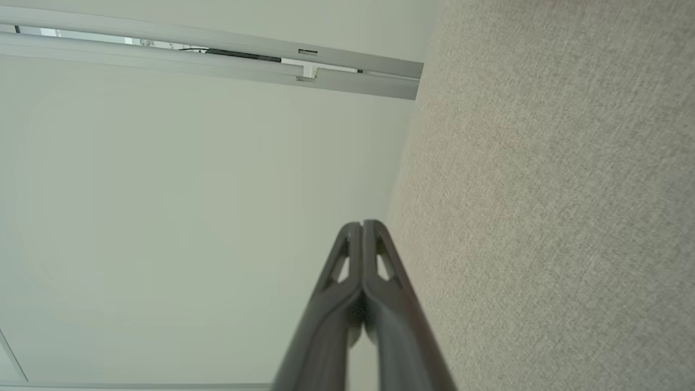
> Which is more close to camera, the point at (111,377) or the point at (325,10)?
In this photo, of the point at (111,377) and the point at (325,10), the one closer to the camera is the point at (325,10).
> distance camera the point at (556,187)
(Unit: mm) No need to be exact.
The distance between the lens and the point at (556,187) is 191 millimetres.
> I want the one farther from the camera, the point at (62,180) or the point at (355,248).
Depth comparison of the point at (62,180) and the point at (355,248): the farther is the point at (62,180).
> What's the range from the camera to the point at (201,194) (mm)? No need to be exact.
The camera sees the point at (201,194) at a depth of 841 millimetres.
> how far the point at (264,95) from the point at (325,10)
(Unit: mm) No need to be exact.
The distance of the point at (264,95) from the point at (325,10) is about 193 millimetres.
